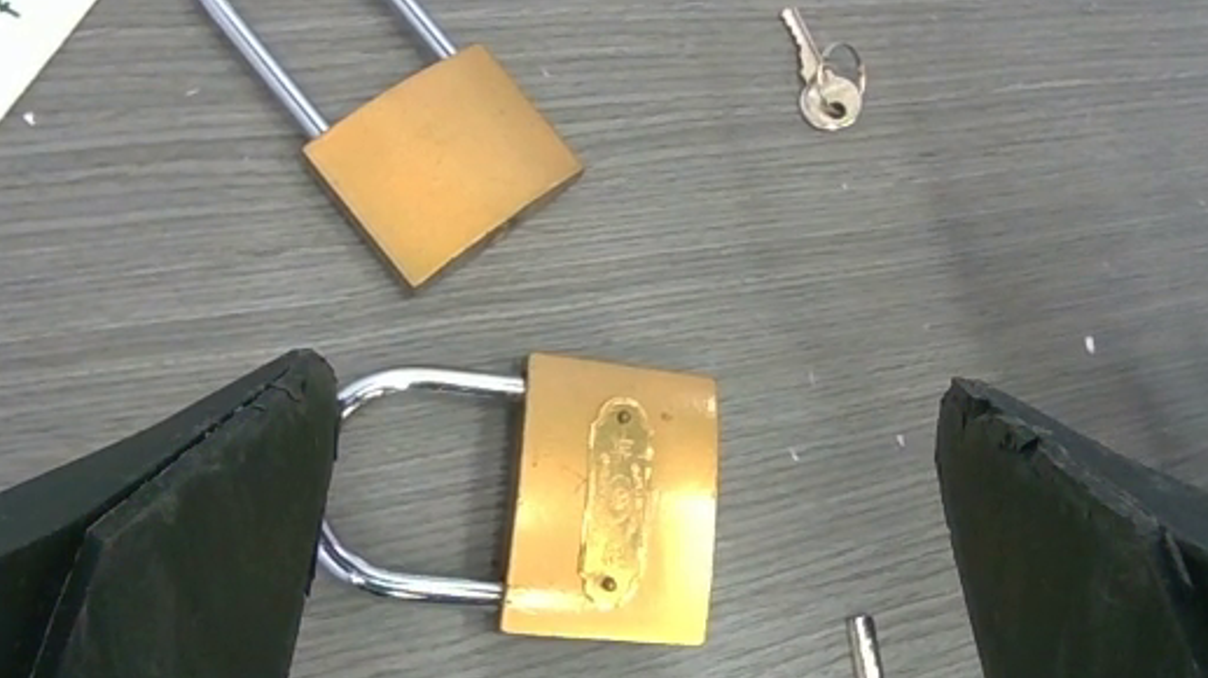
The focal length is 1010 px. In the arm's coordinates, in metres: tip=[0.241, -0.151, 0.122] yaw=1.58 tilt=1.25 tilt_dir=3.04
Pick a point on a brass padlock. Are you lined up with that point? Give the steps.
Brass padlock: at (606, 578)
Going straight down, the gripper lands at: (517, 495)
Gap right in the image ≈ 0.022 m
Gap up in the image ≈ -0.018 m
Image right, in the arm's axes = (cos(yaw), sin(yaw)) = (cos(1.58), sin(1.58)) = (-0.009, 1.000)
Image up, in the arm's axes = (-sin(yaw), cos(yaw)) = (-1.000, -0.009)
Move = gap right · image right + gap up · image up = 0.022 · (-0.009, 1.000) + (-0.018) · (-1.000, -0.009) = (0.018, 0.022) m
Goal = tip + move = (0.241, -0.151) + (0.018, 0.022) = (0.259, -0.129) m
Length of the move = √(0.018² + 0.022²) = 0.028 m
Lined up (within 0.02 m)? 0.028 ≥ 0.02, so no
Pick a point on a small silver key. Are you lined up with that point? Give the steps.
Small silver key: at (835, 94)
Going straight down, the gripper lands at: (517, 495)
Gap right in the image ≈ 0.096 m
Gap up in the image ≈ 0.131 m
Image right, in the arm's axes = (cos(yaw), sin(yaw)) = (cos(1.58), sin(1.58)) = (-0.009, 1.000)
Image up, in the arm's axes = (-sin(yaw), cos(yaw)) = (-1.000, -0.009)
Move = gap right · image right + gap up · image up = 0.096 · (-0.009, 1.000) + 0.131 · (-1.000, -0.009) = (-0.132, 0.095) m
Goal = tip + move = (0.241, -0.151) + (-0.132, 0.095) = (0.109, -0.056) m
Length of the move = √((-0.132)² + 0.095²) = 0.163 m
Lined up (within 0.02 m)? 0.163 ≥ 0.02, so no
